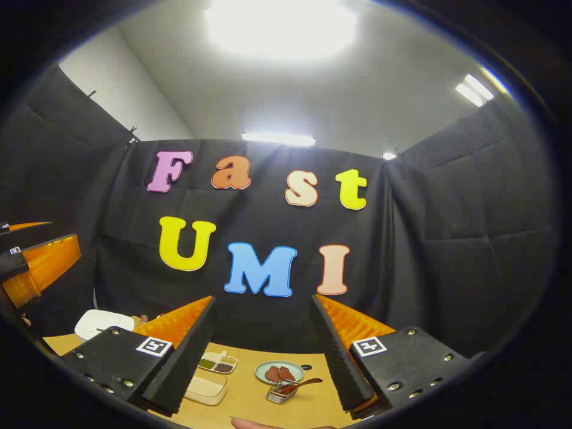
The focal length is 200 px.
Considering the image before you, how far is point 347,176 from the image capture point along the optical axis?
3.741 ft

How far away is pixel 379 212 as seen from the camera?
3.491 feet

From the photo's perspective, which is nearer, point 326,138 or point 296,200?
point 296,200

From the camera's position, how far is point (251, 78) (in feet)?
6.128

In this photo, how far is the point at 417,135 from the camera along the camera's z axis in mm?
2369

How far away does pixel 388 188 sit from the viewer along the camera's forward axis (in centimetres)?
110.5

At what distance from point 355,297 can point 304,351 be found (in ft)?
1.420

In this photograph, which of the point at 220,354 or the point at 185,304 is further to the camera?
the point at 185,304

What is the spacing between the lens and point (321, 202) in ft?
3.476

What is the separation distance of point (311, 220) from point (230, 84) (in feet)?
7.922

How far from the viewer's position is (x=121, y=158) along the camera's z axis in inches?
39.20

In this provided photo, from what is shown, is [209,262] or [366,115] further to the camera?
[366,115]

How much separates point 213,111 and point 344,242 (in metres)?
2.950

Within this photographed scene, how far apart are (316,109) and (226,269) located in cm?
265.6

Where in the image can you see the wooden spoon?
[295, 386]

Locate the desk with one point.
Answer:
[252, 399]

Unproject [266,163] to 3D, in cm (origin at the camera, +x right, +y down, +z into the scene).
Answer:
(-11.3, -34.1, 109.5)

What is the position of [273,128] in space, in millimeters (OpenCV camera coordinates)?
(-173, -1640, 2962)

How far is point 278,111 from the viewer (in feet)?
8.261
